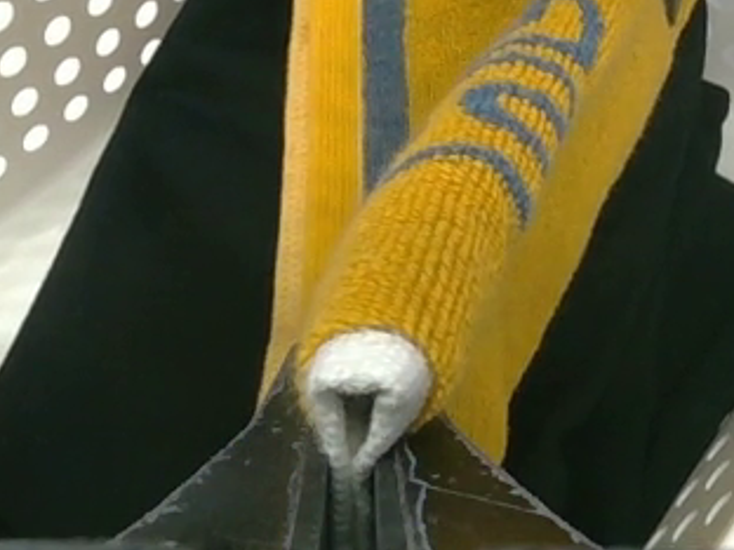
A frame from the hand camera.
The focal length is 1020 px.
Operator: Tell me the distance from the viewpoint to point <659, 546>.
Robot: approx. 22.9 cm
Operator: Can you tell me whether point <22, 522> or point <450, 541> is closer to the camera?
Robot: point <450, 541>
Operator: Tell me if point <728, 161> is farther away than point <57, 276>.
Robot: yes
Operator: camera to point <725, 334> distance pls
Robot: approx. 27.3 cm
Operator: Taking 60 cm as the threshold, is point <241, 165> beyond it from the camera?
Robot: no
